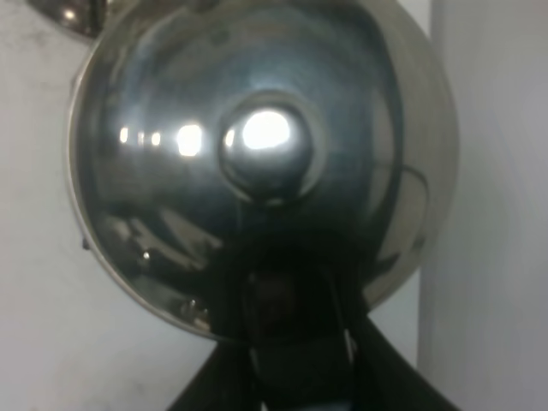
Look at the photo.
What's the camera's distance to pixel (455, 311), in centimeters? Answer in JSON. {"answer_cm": 35.6}
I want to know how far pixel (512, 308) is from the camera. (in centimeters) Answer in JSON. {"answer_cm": 32.9}
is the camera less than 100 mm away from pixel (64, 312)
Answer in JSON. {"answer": false}
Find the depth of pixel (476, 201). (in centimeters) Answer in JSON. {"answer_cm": 34.7}
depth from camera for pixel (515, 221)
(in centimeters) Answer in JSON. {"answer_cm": 32.8}
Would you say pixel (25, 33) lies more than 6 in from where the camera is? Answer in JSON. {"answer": true}
